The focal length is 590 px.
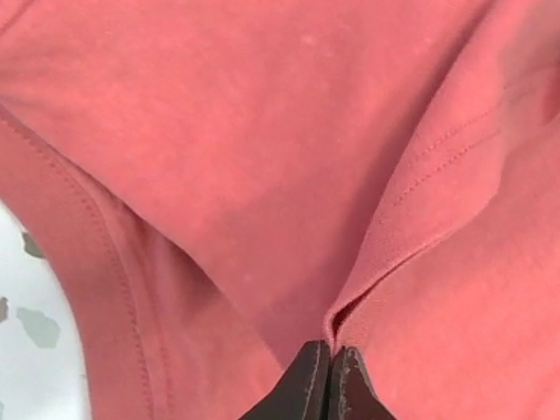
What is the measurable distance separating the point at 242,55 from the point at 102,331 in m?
0.105

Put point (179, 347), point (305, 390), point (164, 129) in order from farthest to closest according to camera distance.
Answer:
point (179, 347), point (164, 129), point (305, 390)

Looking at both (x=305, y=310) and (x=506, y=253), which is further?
(x=506, y=253)

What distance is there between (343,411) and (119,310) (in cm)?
13.3

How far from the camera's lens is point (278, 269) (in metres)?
0.207

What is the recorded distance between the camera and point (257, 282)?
0.674 ft

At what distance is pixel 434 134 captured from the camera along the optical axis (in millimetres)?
195

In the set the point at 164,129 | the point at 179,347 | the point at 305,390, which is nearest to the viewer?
the point at 305,390

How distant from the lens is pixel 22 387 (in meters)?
0.213

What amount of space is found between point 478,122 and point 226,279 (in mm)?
101

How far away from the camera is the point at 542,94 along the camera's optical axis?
0.218m

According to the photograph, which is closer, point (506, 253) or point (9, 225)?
point (9, 225)

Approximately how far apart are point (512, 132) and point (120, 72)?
0.454ft

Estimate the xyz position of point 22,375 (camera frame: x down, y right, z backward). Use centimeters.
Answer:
(5.7, -8.8, -21.2)

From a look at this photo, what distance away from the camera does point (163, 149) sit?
19.8 cm

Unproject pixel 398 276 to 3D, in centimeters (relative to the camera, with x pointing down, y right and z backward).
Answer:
(2.6, 4.7, -22.8)

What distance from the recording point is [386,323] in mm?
231

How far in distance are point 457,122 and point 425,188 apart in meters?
0.027

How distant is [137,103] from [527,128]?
0.466ft

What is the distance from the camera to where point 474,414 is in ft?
0.808

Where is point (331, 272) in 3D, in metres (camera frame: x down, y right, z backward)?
(0.022, 0.018, -0.207)

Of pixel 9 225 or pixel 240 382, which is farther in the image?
pixel 240 382

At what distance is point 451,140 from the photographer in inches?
7.60
